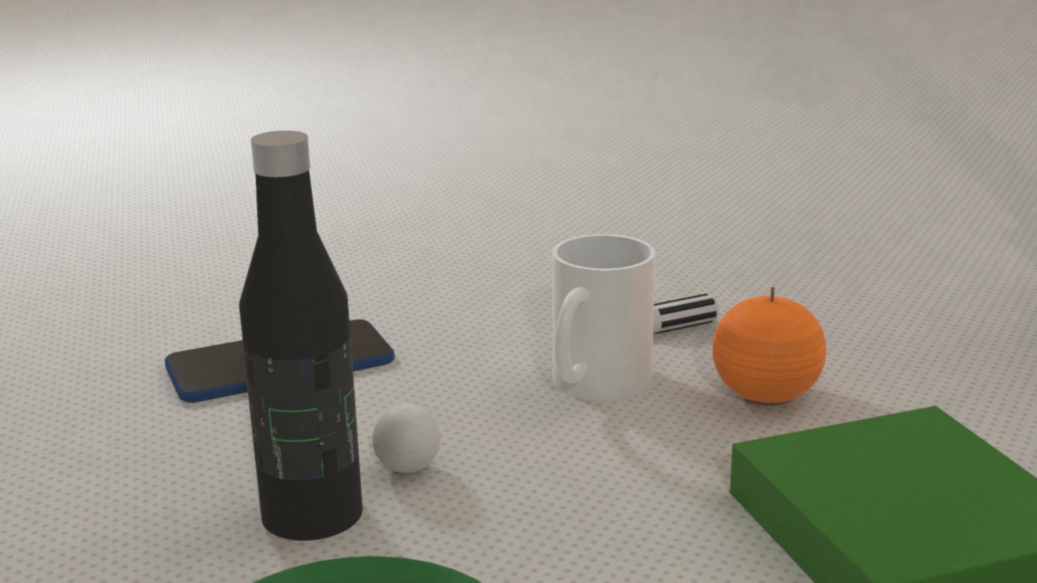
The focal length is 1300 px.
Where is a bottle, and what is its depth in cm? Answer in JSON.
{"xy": [298, 356], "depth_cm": 70.4}
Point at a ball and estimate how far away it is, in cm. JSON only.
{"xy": [406, 439], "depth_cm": 79.3}
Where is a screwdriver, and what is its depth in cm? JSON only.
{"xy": [684, 313], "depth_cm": 100.6}
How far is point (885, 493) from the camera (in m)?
0.719
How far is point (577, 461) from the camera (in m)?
0.828
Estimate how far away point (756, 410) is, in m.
0.888
